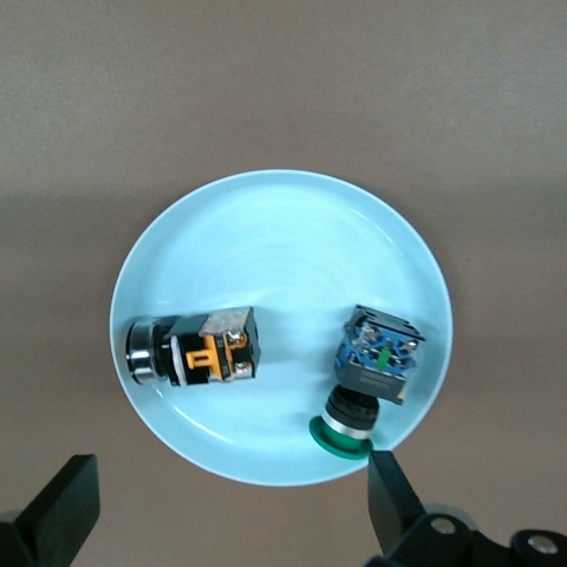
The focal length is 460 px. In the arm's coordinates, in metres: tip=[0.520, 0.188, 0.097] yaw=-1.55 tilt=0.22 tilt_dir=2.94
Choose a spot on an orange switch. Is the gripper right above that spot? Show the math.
Orange switch: pixel (200, 350)
Spot straight below the gripper: (252, 365)
Error right in the image ≈ -0.026 m
Error up in the image ≈ 0.009 m
Image right, in the arm's axes = (cos(yaw), sin(yaw)) = (cos(-1.55), sin(-1.55)) = (0.021, -1.000)
Image up, in the arm's axes = (-sin(yaw), cos(yaw)) = (1.000, 0.021)
Move = error right × image right + error up × image up = -0.026 × (0.021, -1.000) + 0.009 × (1.000, 0.021) = (0.008, 0.026) m
Target = tip + move = (0.520, 0.188) + (0.008, 0.026) = (0.528, 0.214) m
Length of the move = √(0.008² + 0.026²) = 0.027 m
Lined up (within 0.02 m)? 0.027 ≥ 0.02, so no
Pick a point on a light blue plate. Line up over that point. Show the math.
Light blue plate: pixel (273, 241)
Spot straight below the gripper: (252, 365)
Error right in the image ≈ 0.011 m
Error up in the image ≈ 0.057 m
Image right, in the arm's axes = (cos(yaw), sin(yaw)) = (cos(-1.55), sin(-1.55)) = (0.021, -1.000)
Image up, in the arm's axes = (-sin(yaw), cos(yaw)) = (1.000, 0.021)
Move = error right × image right + error up × image up = 0.011 × (0.021, -1.000) + 0.057 × (1.000, 0.021) = (0.057, -0.010) m
Target = tip + move = (0.520, 0.188) + (0.057, -0.010) = (0.577, 0.178) m
Length of the move = √(0.057² + (-0.010)²) = 0.058 m
Lined up before the move (within 0.02 m)? 0.058 ≥ 0.02, so no
